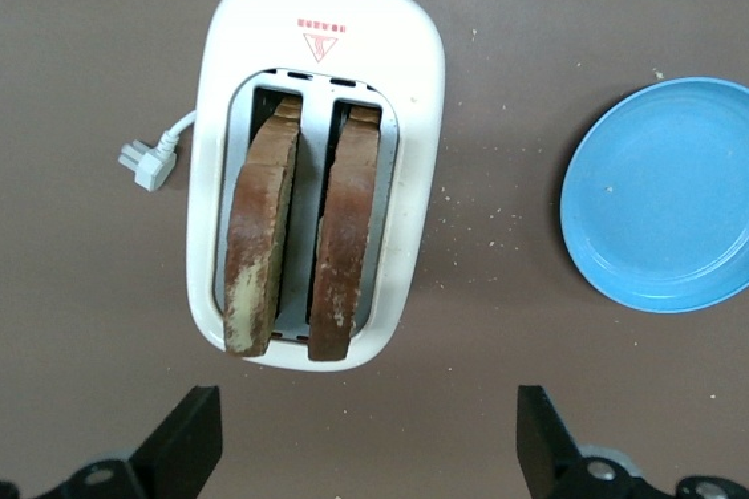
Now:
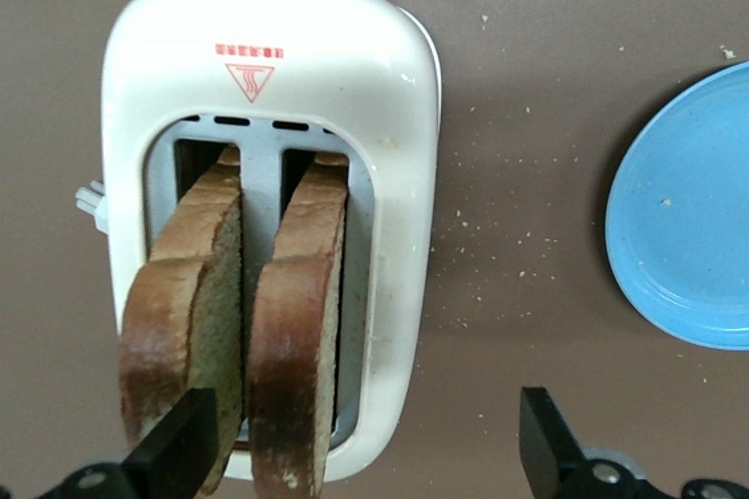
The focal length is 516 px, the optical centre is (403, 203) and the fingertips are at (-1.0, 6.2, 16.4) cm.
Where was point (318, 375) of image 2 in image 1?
[366, 236]
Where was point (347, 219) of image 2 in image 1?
[378, 153]
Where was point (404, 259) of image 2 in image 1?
[416, 186]
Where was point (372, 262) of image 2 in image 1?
[393, 187]
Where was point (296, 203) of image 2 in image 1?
[346, 136]
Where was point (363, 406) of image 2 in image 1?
[375, 303]
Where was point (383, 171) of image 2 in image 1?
[407, 119]
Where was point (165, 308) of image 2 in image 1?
[263, 190]
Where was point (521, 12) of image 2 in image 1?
[503, 30]
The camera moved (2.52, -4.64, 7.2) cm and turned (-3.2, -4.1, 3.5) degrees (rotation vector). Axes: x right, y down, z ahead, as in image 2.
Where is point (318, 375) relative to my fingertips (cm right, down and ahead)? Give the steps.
Same point in image 1: (366, 236)
Lens distortion: small
Corrected for the turn = (366, 236) rotated by (3.2, 4.1, -3.5) degrees = (404, 208)
Disparity in y = 208 - 375 = -167 px
Pixels from centre = 208 - 203 = 5 px
Depth = (focal length · move down - pixels from centre · move ahead) / disparity = (516 · (-4.64) - 5 · 7.2) / (-167) = (-2394.24 - 36) / (-167) = -2430.24 / (-167) = 14.6 cm
Right of the camera = (x - centre x) · depth / focal length = (318 - 403) · 14.6 / 516 = -2.4 cm
Down from the camera = (y - centre y) · depth / focal length = (375 - 203) · 14.6 / 516 = 4.9 cm
Offset = (right, down, depth) - fingertips = (-2.4, 4.9, 14.6) - (-1.0, 6.2, 16.4) = (-1.4, -1.3, -1.8) cm
Between the fingers? maybe
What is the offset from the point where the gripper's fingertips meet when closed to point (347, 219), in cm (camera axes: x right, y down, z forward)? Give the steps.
Same point in image 1: (378, 153)
Lens distortion: small
Corrected for the turn = (378, 153) rotated by (3.2, 4.1, -3.5) degrees = (411, 124)
Disparity in y = 124 - 219 = -95 px
Pixels from centre = 124 - 203 = -79 px
Depth = (focal length · move down - pixels from centre · move ahead) / disparity = (516 · (-4.64) - (-79) · 7.2) / (-95) = (-2394.24 - (-568.8)) / (-95) = -1825.44 / (-95) = 19.2 cm
Right of the camera = (x - centre x) · depth / focal length = (347 - 403) · 19.2 / 516 = -2.1 cm
Down from the camera = (y - centre y) · depth / focal length = (219 - 203) · 19.2 / 516 = 0.6 cm
Offset = (right, down, depth) - fingertips = (-2.1, 0.6, 19.2) - (-1.0, 6.2, 16.4) = (-1.1, -5.6, 2.8) cm
Between the fingers? no
